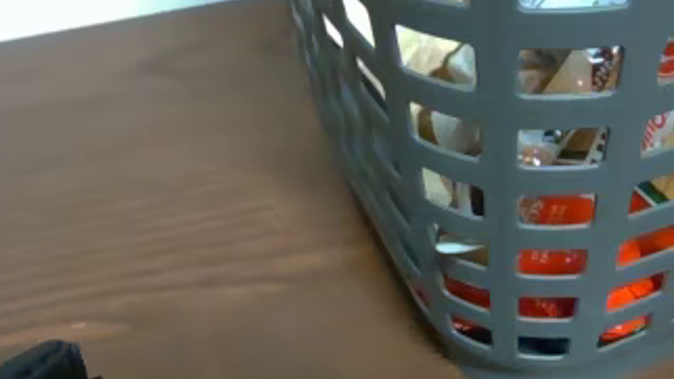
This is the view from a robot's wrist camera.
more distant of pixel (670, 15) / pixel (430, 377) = pixel (430, 377)
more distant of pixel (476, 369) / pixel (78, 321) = pixel (78, 321)
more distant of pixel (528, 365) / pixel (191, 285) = pixel (191, 285)
